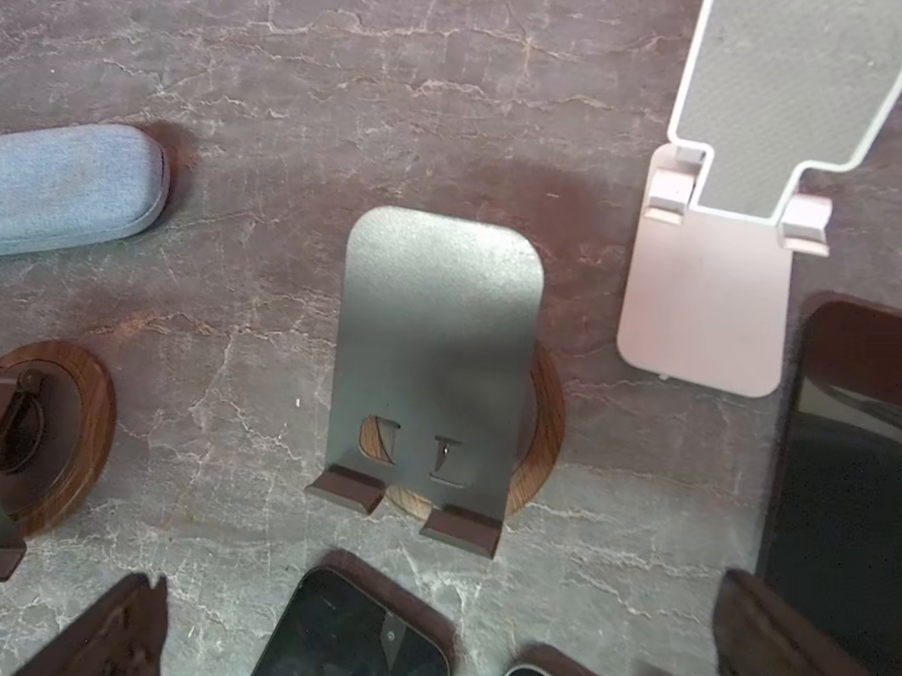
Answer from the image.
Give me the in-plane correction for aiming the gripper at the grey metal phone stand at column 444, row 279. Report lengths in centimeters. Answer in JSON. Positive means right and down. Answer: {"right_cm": 0.8, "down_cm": -0.6}
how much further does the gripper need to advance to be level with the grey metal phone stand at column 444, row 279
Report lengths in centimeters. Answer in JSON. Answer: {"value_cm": 10.2}
